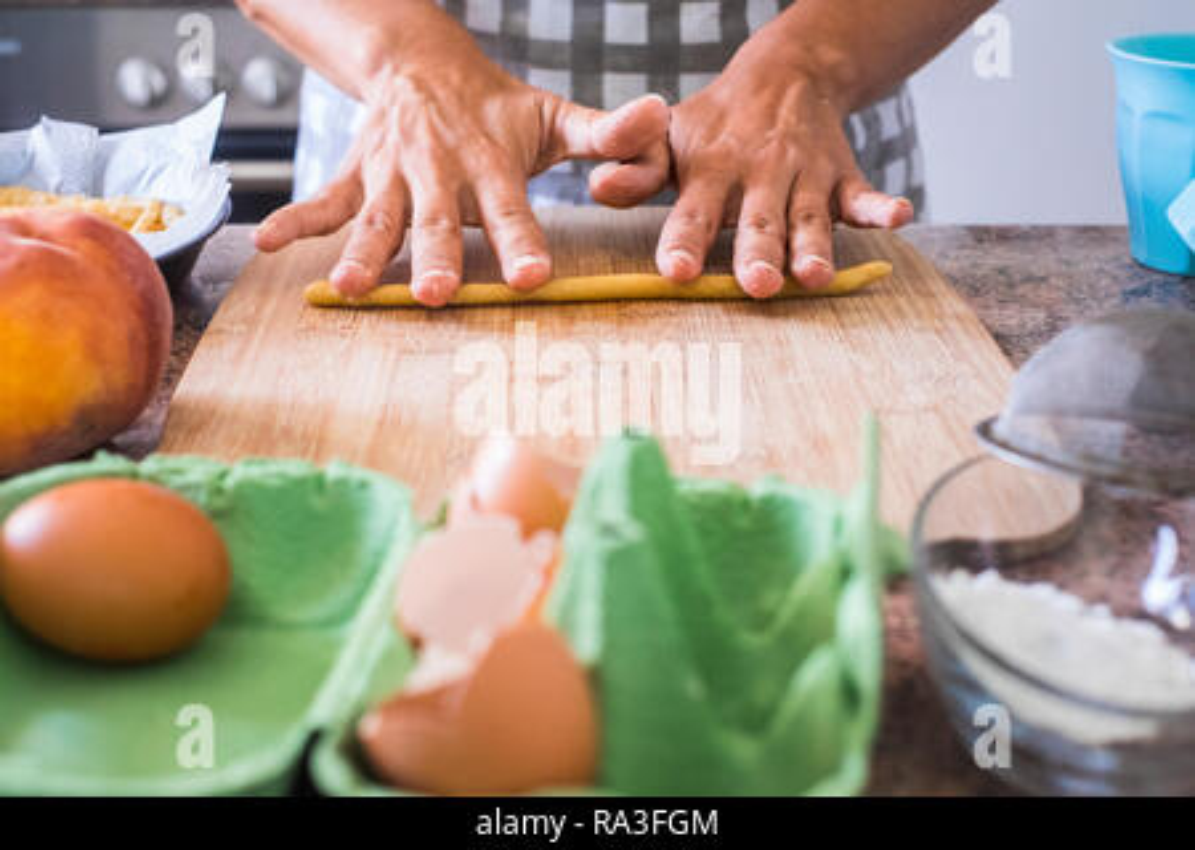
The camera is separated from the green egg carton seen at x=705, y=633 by 53.3 centimeters.
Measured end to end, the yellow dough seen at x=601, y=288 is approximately 22.8 centimeters.
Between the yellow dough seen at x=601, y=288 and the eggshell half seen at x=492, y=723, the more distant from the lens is the yellow dough.
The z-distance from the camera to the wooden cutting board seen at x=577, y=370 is 73.7 centimeters.
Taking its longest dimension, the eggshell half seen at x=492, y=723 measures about 5.6 centimeters.
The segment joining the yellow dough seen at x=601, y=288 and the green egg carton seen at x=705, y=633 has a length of 28.2 centimeters.
